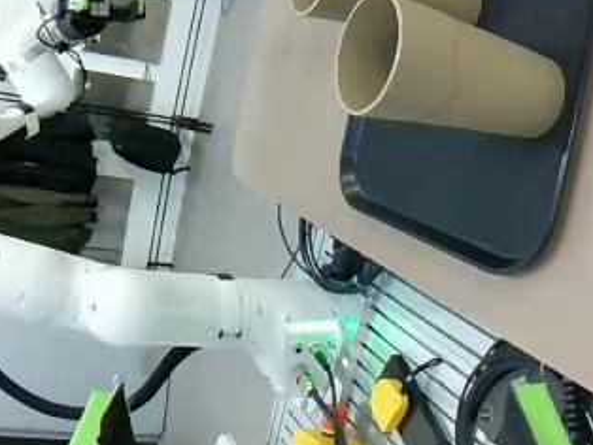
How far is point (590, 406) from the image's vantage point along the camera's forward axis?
0.58 m

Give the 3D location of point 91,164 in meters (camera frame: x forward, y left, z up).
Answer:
(3.894, 1.208, 0.337)

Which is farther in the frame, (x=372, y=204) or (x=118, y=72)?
(x=118, y=72)

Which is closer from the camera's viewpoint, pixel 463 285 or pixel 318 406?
pixel 463 285

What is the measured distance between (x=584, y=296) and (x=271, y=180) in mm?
606

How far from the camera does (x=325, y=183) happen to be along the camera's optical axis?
836 mm

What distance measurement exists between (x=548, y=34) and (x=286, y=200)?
50.2 cm

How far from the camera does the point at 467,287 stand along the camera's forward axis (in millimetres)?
573

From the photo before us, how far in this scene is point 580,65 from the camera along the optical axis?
45.9cm

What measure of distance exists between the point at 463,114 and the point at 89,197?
3.73 metres

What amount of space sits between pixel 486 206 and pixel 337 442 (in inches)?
20.03

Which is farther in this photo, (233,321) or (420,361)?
(233,321)

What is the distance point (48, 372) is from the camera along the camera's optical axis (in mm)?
4270

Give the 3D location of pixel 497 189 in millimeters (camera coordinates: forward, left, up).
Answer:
(548, -166, 27)

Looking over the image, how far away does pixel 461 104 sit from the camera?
1.470 ft

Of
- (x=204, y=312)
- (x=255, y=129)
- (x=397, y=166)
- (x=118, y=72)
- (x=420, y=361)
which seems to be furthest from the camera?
(x=118, y=72)

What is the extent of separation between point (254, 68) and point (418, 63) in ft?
2.40

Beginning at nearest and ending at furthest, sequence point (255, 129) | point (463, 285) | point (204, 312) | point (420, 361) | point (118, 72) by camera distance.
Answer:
point (463, 285) < point (420, 361) < point (204, 312) < point (255, 129) < point (118, 72)

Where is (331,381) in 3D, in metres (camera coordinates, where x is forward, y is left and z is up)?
(0.963, -0.050, -0.230)

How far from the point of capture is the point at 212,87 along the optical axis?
426.4 cm

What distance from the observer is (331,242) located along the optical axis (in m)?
1.06

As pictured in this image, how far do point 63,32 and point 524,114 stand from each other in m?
0.86

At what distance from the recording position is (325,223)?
0.82 m
